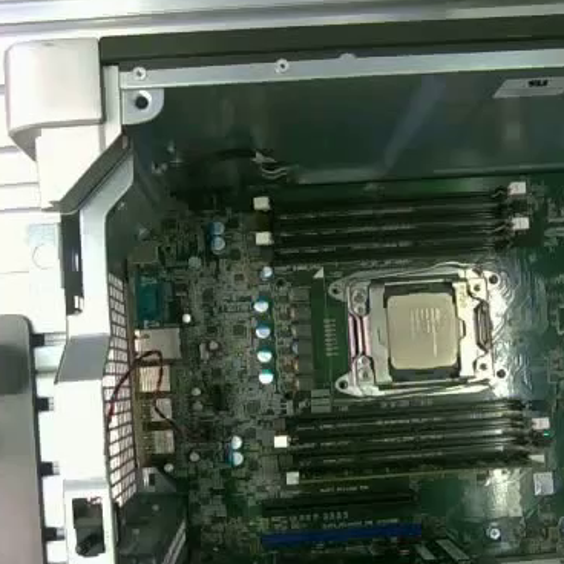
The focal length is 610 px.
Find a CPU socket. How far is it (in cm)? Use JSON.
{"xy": [419, 325], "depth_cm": 35.2}
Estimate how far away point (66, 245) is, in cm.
22.2
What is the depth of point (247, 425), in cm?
35.6
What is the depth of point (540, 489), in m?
0.358
